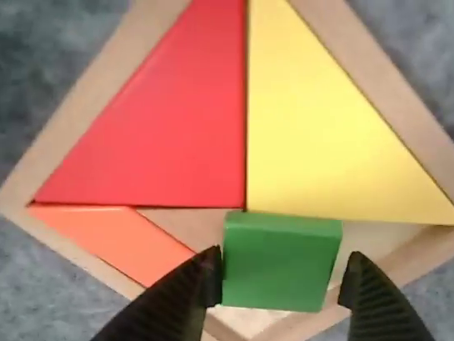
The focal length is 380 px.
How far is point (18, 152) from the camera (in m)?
0.130
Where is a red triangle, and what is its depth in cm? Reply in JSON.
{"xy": [176, 125], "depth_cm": 11.0}
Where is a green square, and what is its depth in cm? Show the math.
Location: (275, 270)
Opposite edges: (224, 257), (333, 267)
Apparent span = √((333 - 224)² + (267 - 257)²) = 109 px
Actual span ≈ 3.6 cm
Distance = focal length × actual span / apparent span = 380 × 3.6 / 109 = 12.6 cm
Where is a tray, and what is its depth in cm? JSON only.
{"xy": [96, 99], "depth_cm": 10.9}
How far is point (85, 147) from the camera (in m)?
0.116
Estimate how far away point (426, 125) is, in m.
0.106
